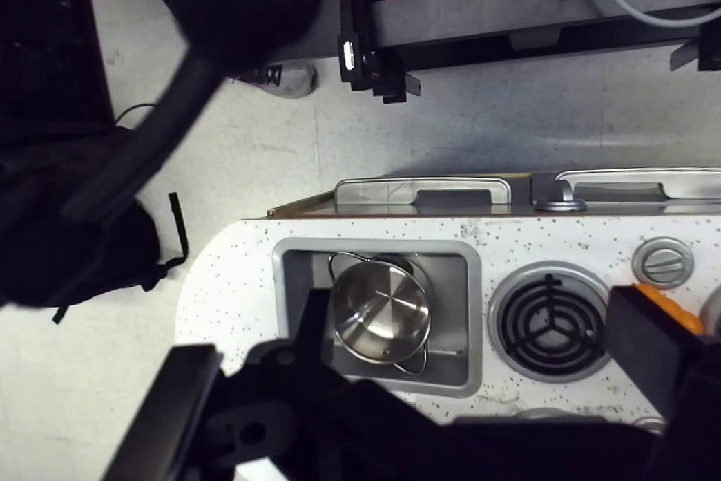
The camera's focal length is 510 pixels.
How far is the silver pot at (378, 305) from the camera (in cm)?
65.0
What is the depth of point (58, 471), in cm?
168.9
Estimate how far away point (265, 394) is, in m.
0.109
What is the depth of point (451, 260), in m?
0.611
